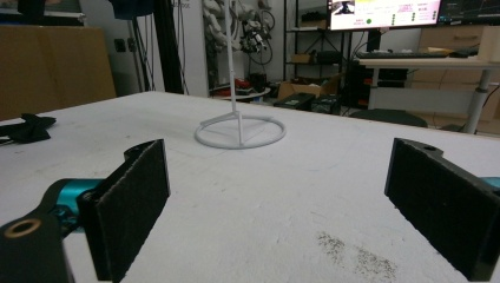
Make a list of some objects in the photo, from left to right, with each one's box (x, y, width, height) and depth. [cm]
white desk: [0, 92, 500, 191], 21.8 cm
cardboard box: [0, 26, 116, 94], 166.0 cm
black cloth: [0, 113, 55, 31], 40.0 cm
black storage box: [274, 93, 42, 19], 175.6 cm
cardboard box: [278, 73, 65, 27], 251.0 cm
black metal shelf: [283, 0, 67, 80], 321.2 cm
cardboard box: [291, 54, 21, 10], 321.6 cm
cardboard box: [301, 20, 26, 9], 301.2 cm
black storage box: [311, 94, 30, 22], 176.9 cm
black storage box: [316, 51, 26, 13], 292.2 cm
black keyboard: [356, 52, 91, 7], 145.7 cm
white desk: [360, 57, 140, 76], 155.0 cm

